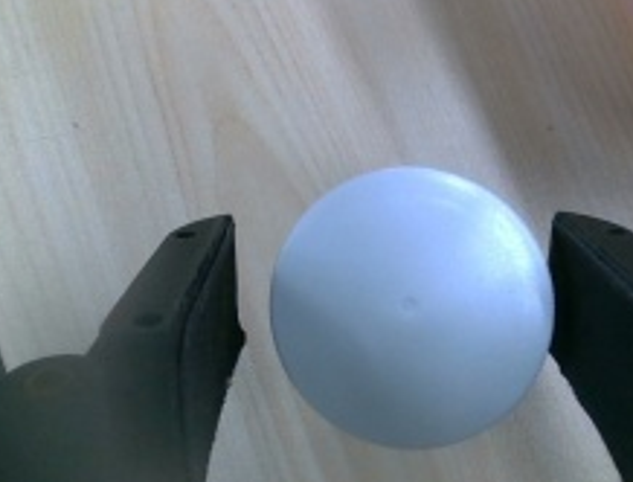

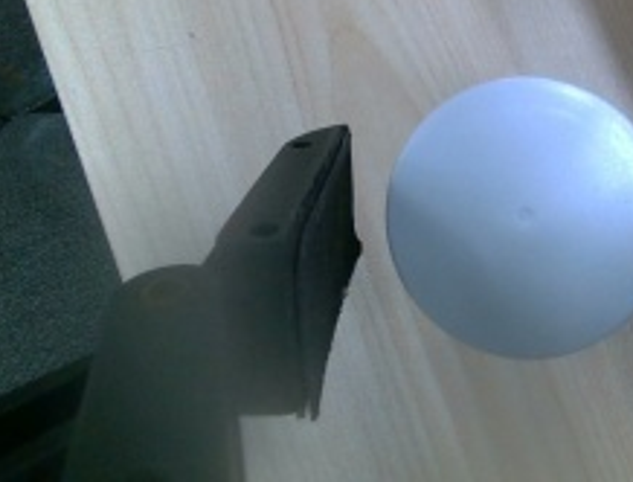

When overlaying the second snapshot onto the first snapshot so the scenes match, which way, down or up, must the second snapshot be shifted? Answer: Down.
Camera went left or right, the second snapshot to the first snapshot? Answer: Right.
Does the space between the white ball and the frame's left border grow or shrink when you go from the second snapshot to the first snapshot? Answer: Shrink.
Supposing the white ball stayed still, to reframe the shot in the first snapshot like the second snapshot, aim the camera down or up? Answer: Down.
